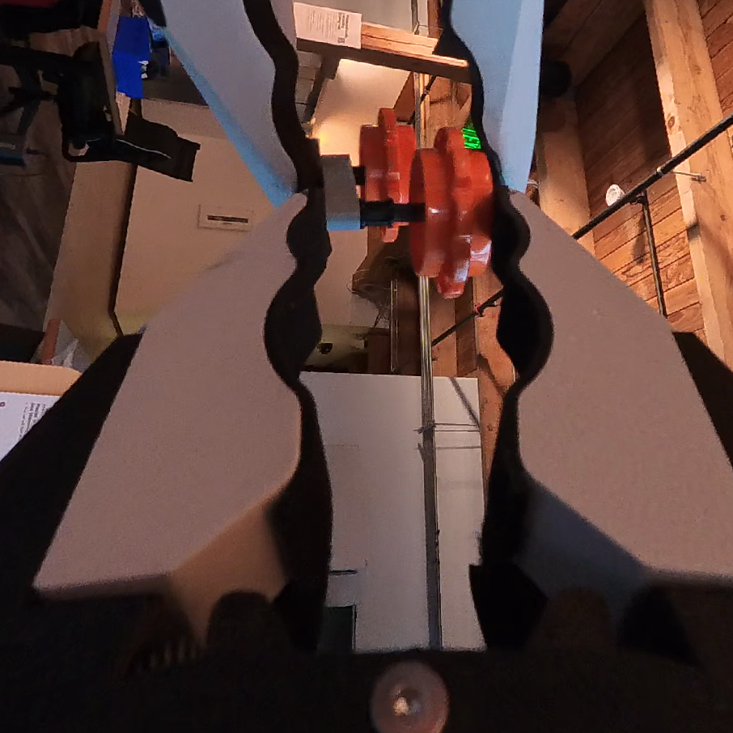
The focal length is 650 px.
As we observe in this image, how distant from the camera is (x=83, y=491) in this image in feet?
0.254

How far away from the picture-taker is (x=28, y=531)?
7.4 centimetres

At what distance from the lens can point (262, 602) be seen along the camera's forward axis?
0.067 metres

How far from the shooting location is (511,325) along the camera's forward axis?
0.103m

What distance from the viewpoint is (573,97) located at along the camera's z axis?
418.2cm

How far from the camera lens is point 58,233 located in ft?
16.419

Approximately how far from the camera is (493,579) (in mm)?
4708

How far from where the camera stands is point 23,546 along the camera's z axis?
0.240ft
